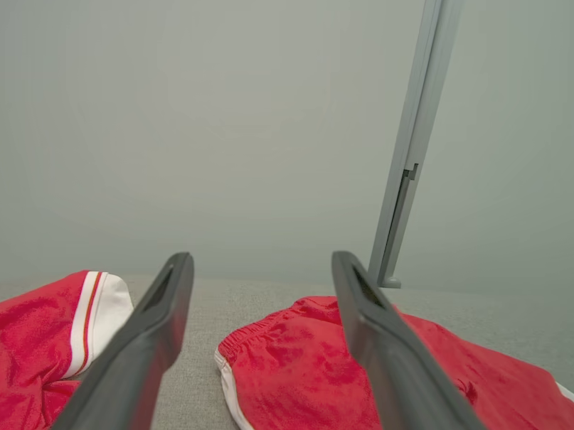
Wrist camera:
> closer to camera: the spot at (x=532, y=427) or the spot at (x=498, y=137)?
The closer one is the spot at (x=532, y=427).
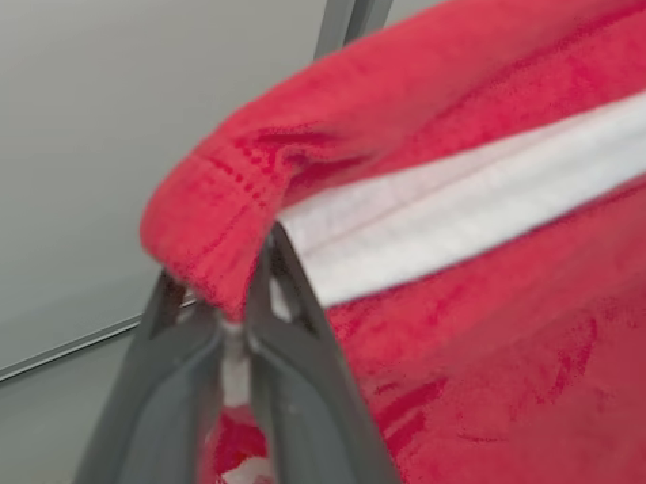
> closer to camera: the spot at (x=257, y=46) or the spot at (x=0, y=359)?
The closer one is the spot at (x=257, y=46).
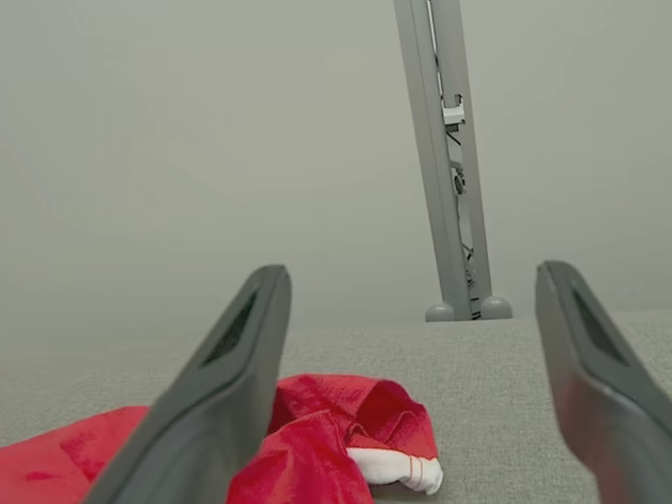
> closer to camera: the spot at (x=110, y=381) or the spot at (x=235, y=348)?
The closer one is the spot at (x=235, y=348).
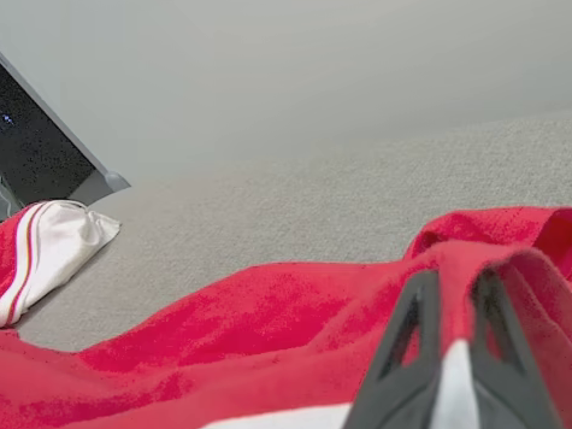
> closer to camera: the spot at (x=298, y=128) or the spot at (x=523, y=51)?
The closer one is the spot at (x=523, y=51).
